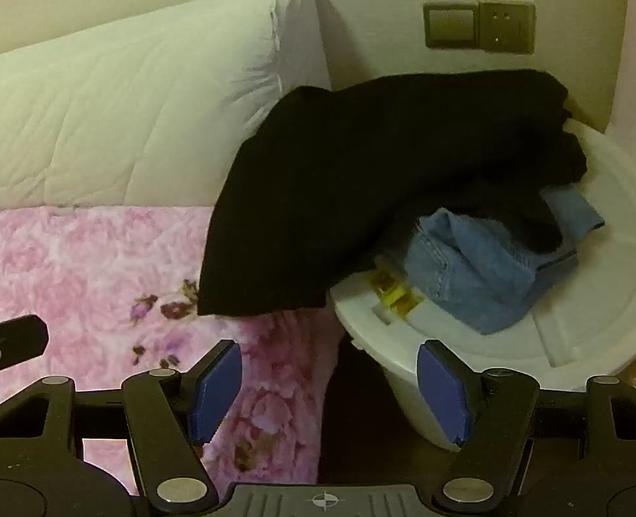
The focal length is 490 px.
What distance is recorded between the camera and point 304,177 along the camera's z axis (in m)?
0.628

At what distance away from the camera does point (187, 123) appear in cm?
68.9

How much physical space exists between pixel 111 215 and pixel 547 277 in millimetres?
695

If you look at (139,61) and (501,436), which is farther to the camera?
(139,61)

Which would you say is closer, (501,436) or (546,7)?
(501,436)

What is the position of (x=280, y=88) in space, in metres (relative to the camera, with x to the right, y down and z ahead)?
(-0.057, -0.256, 0.702)

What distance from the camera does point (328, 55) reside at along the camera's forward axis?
814 millimetres

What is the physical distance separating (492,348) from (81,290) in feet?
1.977

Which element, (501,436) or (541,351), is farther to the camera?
(541,351)

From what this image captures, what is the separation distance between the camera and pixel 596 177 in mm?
627

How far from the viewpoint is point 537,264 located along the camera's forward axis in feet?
1.621

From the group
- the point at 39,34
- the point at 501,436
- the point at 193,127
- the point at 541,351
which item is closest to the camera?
the point at 501,436

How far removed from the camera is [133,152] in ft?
2.383

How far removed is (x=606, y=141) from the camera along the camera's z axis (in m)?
0.665

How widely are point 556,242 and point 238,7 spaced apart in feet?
1.785

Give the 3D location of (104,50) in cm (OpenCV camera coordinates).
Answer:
(-34.5, -32.9, 67.6)

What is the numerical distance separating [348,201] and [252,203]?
13.0 cm

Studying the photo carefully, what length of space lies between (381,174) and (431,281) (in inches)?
5.83

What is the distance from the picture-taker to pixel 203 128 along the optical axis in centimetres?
69.0

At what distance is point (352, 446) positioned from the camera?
0.877 m

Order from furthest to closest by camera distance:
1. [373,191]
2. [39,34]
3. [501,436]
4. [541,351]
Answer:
[39,34] > [373,191] > [541,351] > [501,436]

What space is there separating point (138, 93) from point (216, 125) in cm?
13.7

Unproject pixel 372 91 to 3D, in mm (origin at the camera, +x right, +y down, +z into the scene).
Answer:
(82, -252, 704)
